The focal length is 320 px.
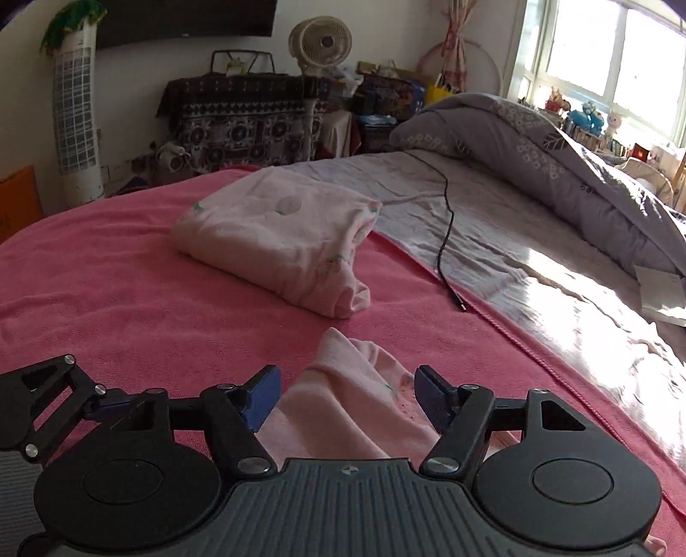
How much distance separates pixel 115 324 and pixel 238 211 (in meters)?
0.177

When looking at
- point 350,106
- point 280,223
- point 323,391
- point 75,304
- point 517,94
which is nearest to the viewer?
point 323,391

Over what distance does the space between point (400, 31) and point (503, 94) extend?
0.875m

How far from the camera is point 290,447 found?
0.161 meters

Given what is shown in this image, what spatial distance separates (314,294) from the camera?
0.883 feet

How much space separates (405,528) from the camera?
0.132 feet

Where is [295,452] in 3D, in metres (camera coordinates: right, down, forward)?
(-0.030, 0.086, 0.160)

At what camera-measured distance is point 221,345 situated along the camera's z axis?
0.234m

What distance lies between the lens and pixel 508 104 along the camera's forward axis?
70.1 centimetres

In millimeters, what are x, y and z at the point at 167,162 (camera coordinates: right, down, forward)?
(-767, -559, 1107)

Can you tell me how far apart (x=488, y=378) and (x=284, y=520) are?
25.9 centimetres

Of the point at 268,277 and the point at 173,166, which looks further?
the point at 173,166

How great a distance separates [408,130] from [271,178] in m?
0.636

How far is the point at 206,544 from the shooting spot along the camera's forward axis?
0.111ft

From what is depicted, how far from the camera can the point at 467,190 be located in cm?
65.7

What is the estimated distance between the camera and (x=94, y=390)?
0.137 metres

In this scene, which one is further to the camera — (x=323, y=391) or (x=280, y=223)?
(x=280, y=223)

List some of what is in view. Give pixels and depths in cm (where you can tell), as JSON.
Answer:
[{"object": "folded pink garment", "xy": [279, 232], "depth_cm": 31.5}, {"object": "grey floral duvet", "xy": [558, 163], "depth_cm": 63.2}, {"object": "fan", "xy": [320, 43], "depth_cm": 104.5}, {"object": "patterned cloth", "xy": [244, 115], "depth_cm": 119.2}, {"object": "pink shirt", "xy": [356, 385], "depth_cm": 18.7}, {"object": "black cable", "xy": [449, 224]}]
